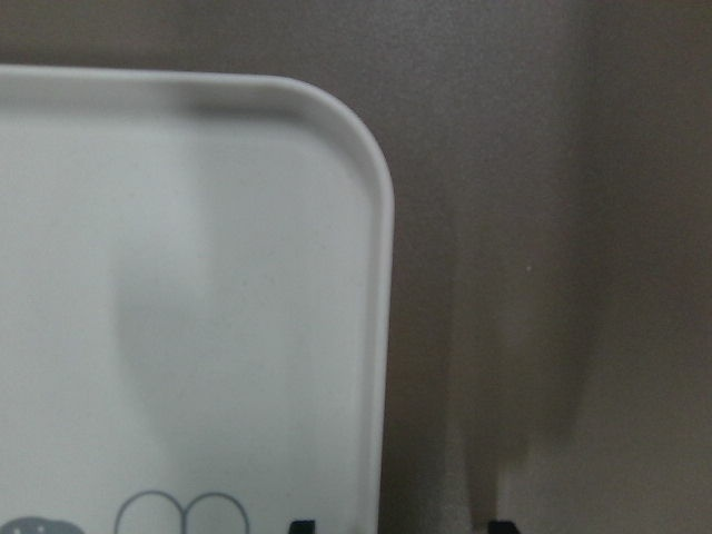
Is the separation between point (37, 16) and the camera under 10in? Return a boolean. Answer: True
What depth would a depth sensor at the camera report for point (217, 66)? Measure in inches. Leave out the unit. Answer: 5.8
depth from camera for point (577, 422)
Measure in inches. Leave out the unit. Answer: 6.1
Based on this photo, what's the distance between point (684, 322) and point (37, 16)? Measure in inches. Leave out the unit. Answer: 8.2
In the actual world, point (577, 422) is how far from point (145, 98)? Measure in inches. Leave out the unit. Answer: 6.2
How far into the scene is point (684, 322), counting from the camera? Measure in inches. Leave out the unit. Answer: 6.0
